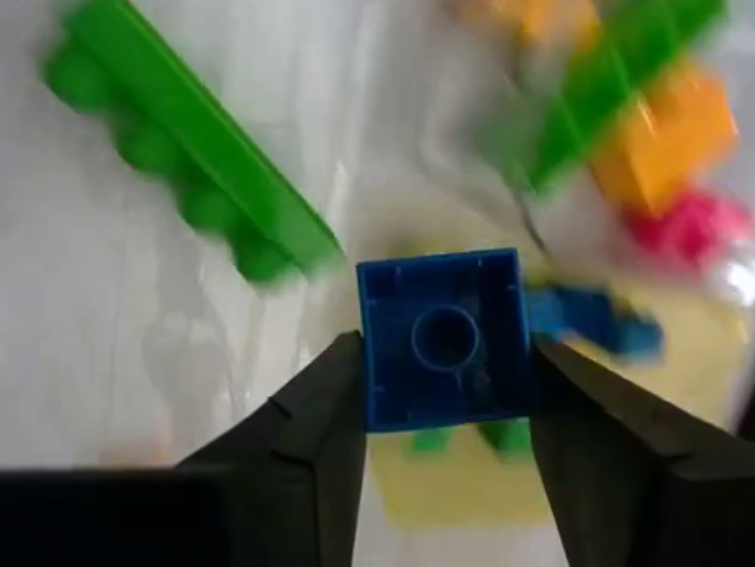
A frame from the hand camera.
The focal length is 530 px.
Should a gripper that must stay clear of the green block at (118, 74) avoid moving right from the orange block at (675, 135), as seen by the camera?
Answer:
No.
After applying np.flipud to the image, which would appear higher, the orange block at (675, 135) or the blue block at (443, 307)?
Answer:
The blue block.
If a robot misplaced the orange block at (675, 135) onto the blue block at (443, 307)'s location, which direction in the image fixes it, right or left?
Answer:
Right.
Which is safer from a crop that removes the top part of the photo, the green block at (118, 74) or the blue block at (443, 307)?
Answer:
The blue block.
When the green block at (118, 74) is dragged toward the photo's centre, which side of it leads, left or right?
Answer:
Right.
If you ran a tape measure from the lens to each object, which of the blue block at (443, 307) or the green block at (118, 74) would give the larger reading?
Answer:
The green block.
